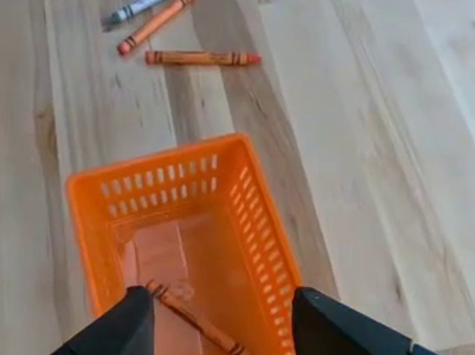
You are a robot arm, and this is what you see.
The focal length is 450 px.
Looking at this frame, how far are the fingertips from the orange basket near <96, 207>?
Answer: Approximately 193 mm.
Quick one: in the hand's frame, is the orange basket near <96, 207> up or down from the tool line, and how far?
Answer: 32 mm down.
